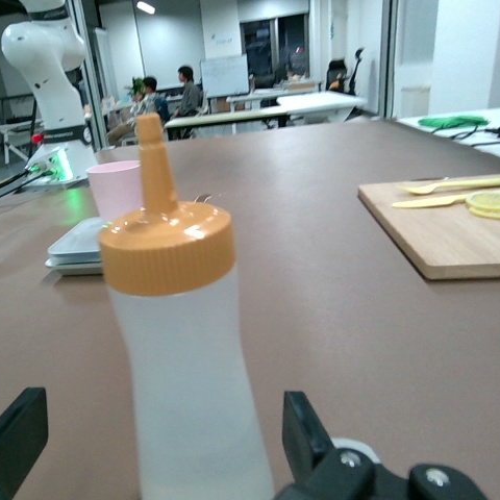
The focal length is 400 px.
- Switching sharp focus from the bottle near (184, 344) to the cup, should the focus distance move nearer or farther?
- farther
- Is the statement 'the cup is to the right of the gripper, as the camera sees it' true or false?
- false
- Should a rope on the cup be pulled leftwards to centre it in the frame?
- no
